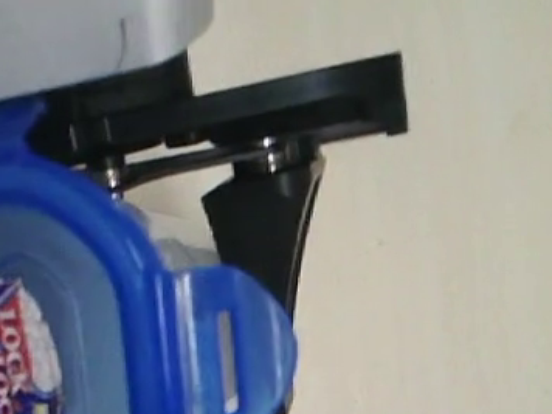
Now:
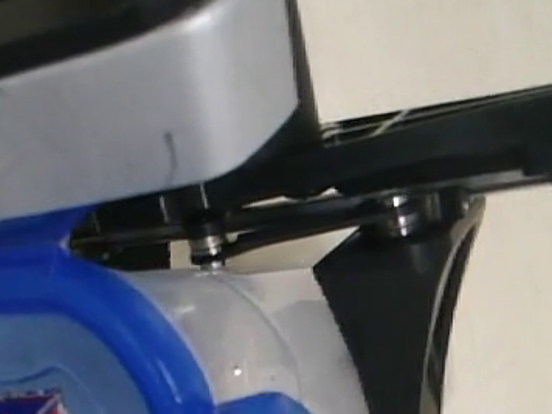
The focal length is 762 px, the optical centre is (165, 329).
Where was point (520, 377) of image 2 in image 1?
[307, 369]
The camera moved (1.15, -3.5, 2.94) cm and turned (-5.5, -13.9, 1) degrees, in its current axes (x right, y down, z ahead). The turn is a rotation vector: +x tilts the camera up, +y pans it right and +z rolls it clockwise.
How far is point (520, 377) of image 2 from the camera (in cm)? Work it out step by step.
Match in image 1: (307, 369)
Lens distortion: small
Corrected for the turn = (307, 369) rotated by (5.5, 13.9, -1) degrees = (512, 291)
Shift in y = 291 - 377 = -86 px
Pixels from centre = 291 - 329 = -38 px
Depth = (focal length * move down - pixels from centre * move ahead) / shift = (762 * (-3.5) - (-38) * 2.94) / (-86) = (-2667 - (-111.72)) / (-86) = -2555.28 / (-86) = 29.7 cm
